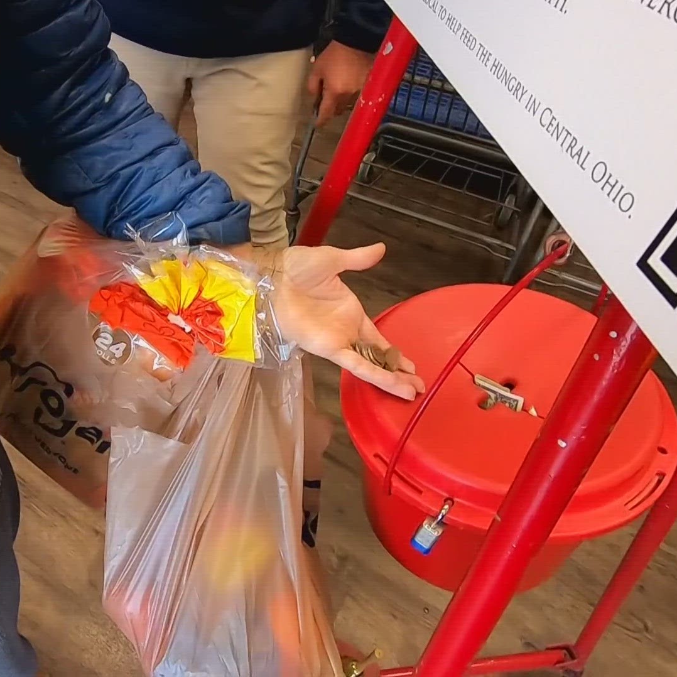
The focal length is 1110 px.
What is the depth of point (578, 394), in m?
0.668
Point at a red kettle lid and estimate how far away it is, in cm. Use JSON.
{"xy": [503, 433], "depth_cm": 90.3}
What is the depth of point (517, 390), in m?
0.941
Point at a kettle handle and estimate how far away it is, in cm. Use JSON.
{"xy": [463, 349], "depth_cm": 81.5}
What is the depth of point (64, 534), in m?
1.318
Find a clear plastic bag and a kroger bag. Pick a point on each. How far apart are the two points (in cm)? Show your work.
Clear plastic bag: pixel (169, 442), depth: about 84.5 cm
Kroger bag: pixel (78, 366), depth: about 89.6 cm
Gap across the image: about 9.4 cm
Depth gap = 89.6 - 84.5 = 5.1 cm
Total distance = sqrt(gap across the image^2 + depth gap^2) = sqrt(9.4^2 + 5.1^2) = 10.7 cm
